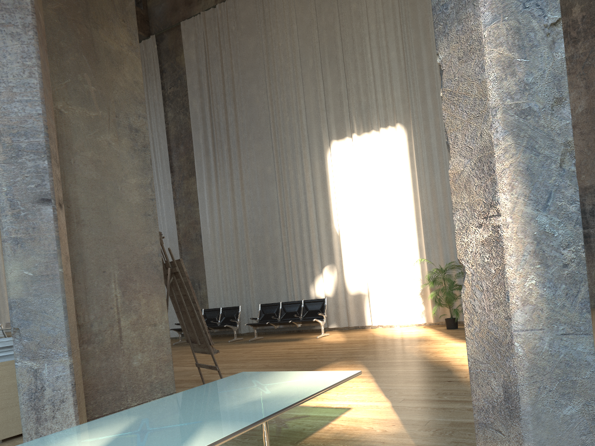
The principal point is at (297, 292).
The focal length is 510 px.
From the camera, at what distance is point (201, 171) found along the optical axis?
13.9m

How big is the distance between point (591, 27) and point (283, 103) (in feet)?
21.4

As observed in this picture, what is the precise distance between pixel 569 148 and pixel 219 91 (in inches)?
508

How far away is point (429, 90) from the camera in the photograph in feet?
35.2

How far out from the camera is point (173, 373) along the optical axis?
498 centimetres

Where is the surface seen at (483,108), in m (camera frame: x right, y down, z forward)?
(0.64, -0.63, 1.75)

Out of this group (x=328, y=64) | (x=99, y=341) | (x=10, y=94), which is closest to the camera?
(x=10, y=94)

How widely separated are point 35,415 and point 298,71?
11.1 meters

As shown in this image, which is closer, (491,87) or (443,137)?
(491,87)

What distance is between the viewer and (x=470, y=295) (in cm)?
194

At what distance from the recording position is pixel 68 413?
10.4 feet

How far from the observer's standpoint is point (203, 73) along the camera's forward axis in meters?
13.6

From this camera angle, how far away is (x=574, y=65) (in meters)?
9.50

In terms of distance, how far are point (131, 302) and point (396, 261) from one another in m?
7.63

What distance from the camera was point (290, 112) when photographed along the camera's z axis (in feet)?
40.6

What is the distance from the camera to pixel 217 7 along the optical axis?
43.6 ft

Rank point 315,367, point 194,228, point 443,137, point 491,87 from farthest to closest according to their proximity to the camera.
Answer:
point 194,228, point 443,137, point 315,367, point 491,87

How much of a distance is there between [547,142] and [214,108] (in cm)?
1295

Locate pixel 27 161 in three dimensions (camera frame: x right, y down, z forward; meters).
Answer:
(-1.66, -0.81, 3.14)

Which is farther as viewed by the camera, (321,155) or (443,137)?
(321,155)

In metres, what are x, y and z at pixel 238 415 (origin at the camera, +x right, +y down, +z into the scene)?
(-0.28, 0.58, 2.39)

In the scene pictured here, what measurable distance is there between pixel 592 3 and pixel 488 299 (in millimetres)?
10280

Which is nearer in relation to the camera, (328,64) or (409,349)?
(409,349)
